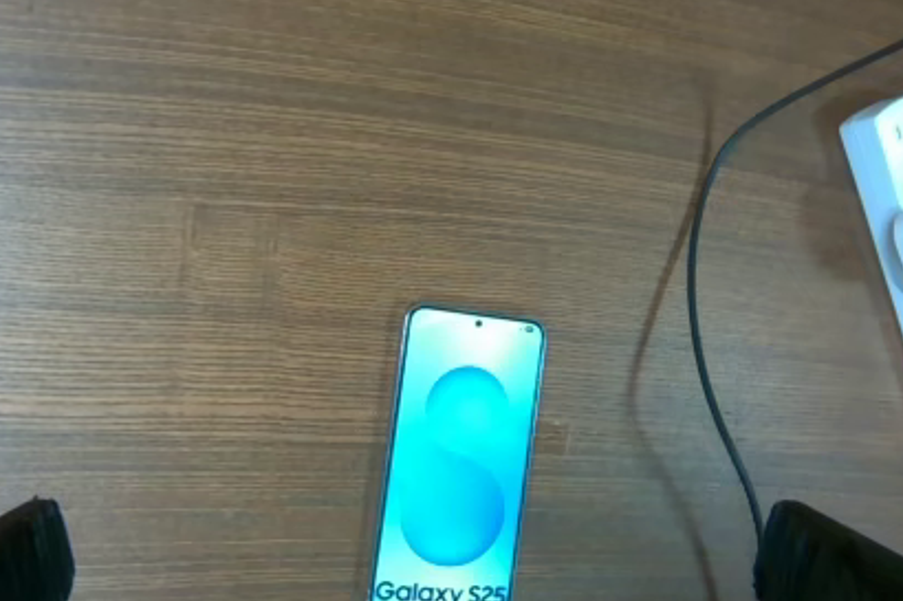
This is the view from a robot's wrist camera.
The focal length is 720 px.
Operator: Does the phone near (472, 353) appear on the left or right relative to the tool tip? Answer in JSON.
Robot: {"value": "right"}
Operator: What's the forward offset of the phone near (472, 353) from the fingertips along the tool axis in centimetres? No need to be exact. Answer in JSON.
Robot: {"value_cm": 22}
